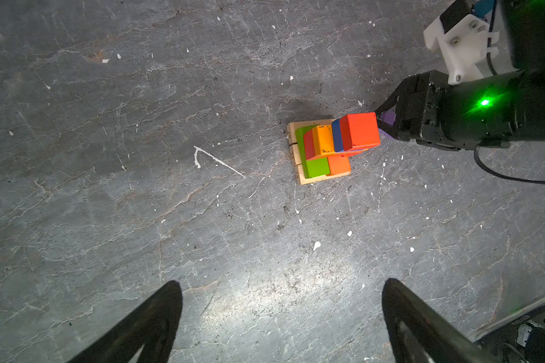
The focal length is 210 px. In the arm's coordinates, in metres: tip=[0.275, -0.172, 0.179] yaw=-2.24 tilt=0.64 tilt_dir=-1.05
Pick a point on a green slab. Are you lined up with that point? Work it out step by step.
Green slab: at (315, 167)
Going straight down, the gripper lands at: (245, 237)
Error right in the image ≈ 0.080 m
Error up in the image ≈ 0.079 m
Image right, in the arm's axes = (cos(yaw), sin(yaw)) = (cos(-2.24), sin(-2.24)) = (-0.620, -0.784)
Image up, in the arm's axes = (-sin(yaw), cos(yaw)) = (0.784, -0.620)
Move = error right · image right + error up · image up = 0.080 · (-0.620, -0.784) + 0.079 · (0.784, -0.620) = (0.012, -0.112) m
Target = tip + move = (0.275, -0.172) + (0.012, -0.112) = (0.287, -0.284) m
Distance to move = √(0.012² + (-0.112)²) = 0.113 m
Lined up (within 0.02 m)? 0.113 ≥ 0.02, so no
